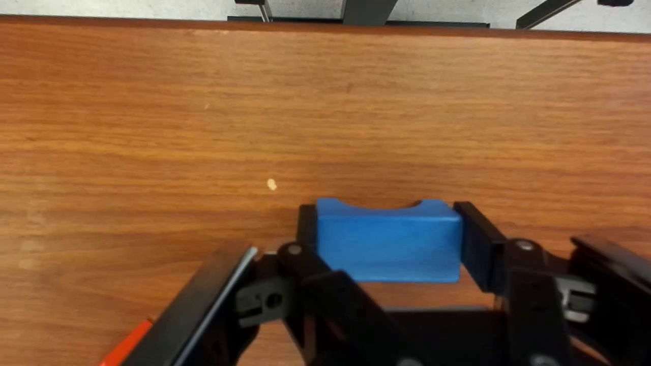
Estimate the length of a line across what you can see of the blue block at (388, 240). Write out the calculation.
Physical size ~ 3.1 cm
Edge pixels: (388, 282), (389, 209)
Size in the image = sqrt((389 - 388)**2 + (282 - 209)**2) = 73 px
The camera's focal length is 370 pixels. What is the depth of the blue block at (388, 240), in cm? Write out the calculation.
Depth = focal length * physical size / size in the image = 370 * 3.1 / 73 = 15.7 cm
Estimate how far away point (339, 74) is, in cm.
17.2
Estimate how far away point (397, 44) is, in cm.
16.9
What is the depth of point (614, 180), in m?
0.18
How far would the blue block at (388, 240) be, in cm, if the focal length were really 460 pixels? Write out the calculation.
Depth = focal length * physical size / size in the image = 460 * 3.1 / 73 = 19.5 cm
